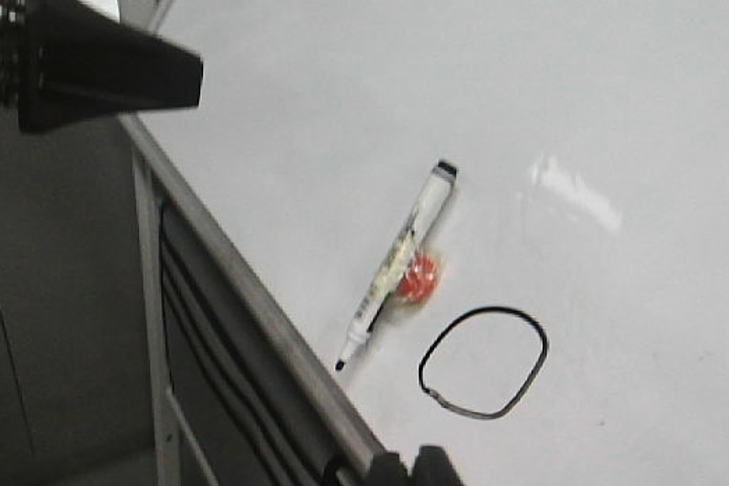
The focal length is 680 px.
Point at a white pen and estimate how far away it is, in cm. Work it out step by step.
Location: (437, 191)
Endpoints: (340, 369), (451, 165)
Apparent size = √((451 − 340)² + (369 − 165)²) = 232 px
Real size ≈ 14.0 cm
Depth = focal length × real size / apparent size = 680 × 14.0 / 232 = 41.0 cm
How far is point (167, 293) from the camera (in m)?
0.812
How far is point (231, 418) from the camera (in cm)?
70.9
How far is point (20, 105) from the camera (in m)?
0.262
